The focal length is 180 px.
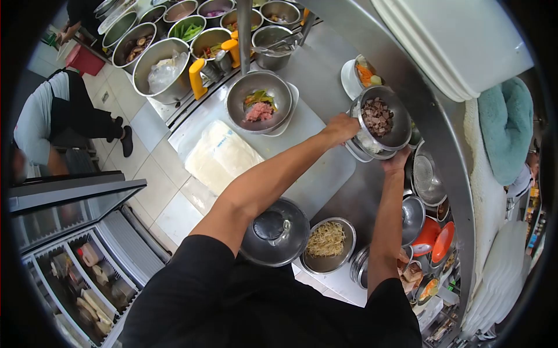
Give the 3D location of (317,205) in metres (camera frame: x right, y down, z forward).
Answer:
(0.100, 0.095, 0.469)

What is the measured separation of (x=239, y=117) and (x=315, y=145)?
201mm

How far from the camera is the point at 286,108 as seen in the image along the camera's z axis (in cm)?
40.0

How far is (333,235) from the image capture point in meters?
0.459

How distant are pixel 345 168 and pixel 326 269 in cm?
29.4

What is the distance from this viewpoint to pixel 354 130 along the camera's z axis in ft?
1.137

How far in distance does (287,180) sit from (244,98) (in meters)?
0.250

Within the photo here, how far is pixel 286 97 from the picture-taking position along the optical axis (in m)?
0.396

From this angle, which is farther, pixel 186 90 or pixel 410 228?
pixel 410 228

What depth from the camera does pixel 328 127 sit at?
352mm

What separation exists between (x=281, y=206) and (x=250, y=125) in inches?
8.52

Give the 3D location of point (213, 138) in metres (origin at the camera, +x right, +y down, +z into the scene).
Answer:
(-0.164, -0.078, 0.412)

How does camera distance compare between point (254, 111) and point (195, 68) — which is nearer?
point (195, 68)

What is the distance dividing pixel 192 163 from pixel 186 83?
0.742ft

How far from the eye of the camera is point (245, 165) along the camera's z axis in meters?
0.427

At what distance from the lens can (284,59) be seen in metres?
0.429

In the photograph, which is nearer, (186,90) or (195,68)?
(195,68)

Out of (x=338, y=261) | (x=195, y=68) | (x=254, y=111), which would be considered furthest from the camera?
(x=338, y=261)

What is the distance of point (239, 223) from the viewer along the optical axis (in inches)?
9.90

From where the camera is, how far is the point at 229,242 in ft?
0.706

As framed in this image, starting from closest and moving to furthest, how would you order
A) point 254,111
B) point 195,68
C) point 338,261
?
point 195,68 < point 254,111 < point 338,261

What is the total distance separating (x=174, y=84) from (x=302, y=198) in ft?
1.466

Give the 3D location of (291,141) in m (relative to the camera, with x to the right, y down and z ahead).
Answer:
(0.032, -0.075, 0.473)
